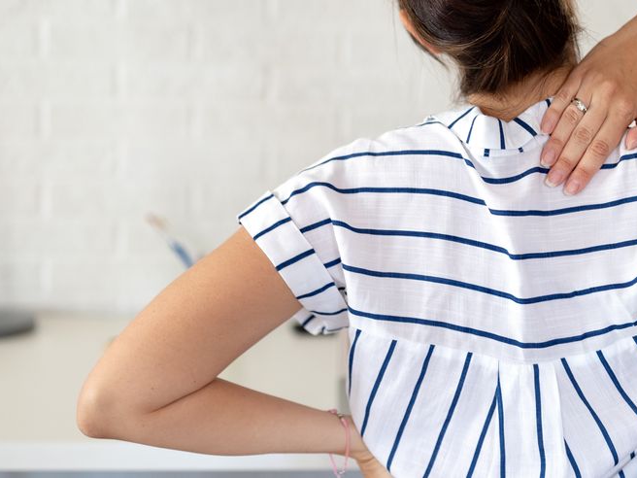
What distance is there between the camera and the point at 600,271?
2.62ft

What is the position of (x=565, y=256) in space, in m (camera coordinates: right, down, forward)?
(0.20, 0.01, 0.79)

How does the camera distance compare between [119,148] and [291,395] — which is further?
[119,148]

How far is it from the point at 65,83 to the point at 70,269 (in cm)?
35

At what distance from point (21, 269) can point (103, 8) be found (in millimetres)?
516

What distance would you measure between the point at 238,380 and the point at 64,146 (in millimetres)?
632

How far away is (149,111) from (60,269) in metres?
0.35

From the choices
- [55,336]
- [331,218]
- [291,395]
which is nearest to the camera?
[331,218]

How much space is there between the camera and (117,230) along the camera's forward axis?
1878 mm

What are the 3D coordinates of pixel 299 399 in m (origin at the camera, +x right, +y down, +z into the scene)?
(-0.03, 0.23, 1.40)

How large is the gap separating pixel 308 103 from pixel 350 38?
0.14m

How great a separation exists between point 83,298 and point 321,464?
87cm

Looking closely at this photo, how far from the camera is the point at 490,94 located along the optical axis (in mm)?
835

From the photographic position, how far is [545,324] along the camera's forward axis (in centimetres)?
79

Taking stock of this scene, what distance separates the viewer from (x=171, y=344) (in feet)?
2.63

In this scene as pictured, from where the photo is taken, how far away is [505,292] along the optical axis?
2.59ft

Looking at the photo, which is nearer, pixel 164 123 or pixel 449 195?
pixel 449 195

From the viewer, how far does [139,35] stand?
1794 mm

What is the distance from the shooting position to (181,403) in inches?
33.9

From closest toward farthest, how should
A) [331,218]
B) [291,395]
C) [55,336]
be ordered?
[331,218] < [291,395] < [55,336]

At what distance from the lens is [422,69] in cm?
182

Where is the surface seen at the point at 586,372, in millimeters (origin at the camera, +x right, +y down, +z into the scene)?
(219, 109, 814)

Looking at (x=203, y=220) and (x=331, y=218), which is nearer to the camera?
(x=331, y=218)
